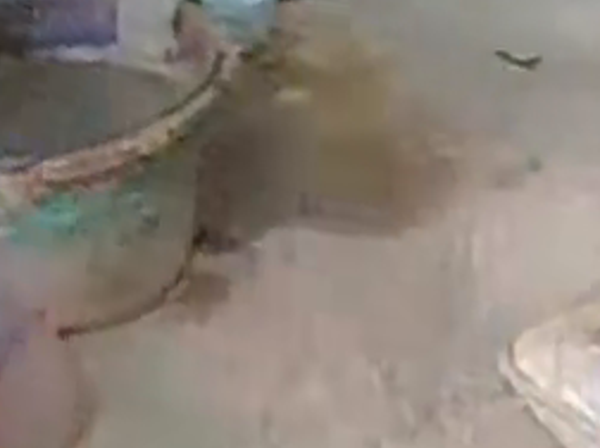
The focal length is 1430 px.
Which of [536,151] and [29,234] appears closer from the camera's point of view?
[29,234]

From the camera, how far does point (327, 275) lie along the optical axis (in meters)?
1.034

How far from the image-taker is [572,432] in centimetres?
84.1

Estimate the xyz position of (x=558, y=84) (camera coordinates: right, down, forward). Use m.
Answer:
(0.220, -0.119, 1.201)

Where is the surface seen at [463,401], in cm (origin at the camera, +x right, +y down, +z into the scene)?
(10.0, 10.9, 87.5)

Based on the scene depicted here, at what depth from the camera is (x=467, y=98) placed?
3.897 ft

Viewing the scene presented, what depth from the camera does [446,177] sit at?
1096mm

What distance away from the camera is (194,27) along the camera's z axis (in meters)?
1.011

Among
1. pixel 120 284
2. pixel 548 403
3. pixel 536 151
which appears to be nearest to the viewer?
pixel 548 403

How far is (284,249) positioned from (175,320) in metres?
0.095

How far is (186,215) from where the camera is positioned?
943 mm

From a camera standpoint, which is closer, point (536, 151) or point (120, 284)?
point (120, 284)

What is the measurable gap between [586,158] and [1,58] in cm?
45.6

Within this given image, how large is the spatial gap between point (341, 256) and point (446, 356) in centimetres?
10.9

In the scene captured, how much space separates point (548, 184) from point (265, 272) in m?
0.233

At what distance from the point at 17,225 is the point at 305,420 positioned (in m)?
0.216

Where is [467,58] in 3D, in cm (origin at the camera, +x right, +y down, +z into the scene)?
(14.5, -14.3, 122.0)

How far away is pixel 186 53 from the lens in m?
1.028

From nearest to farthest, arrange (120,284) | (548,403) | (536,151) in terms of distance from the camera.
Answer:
(548,403)
(120,284)
(536,151)

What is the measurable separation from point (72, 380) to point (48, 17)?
295mm

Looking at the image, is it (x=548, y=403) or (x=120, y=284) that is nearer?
(x=548, y=403)

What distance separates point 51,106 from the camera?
1077 mm

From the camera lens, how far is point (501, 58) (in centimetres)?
121.8
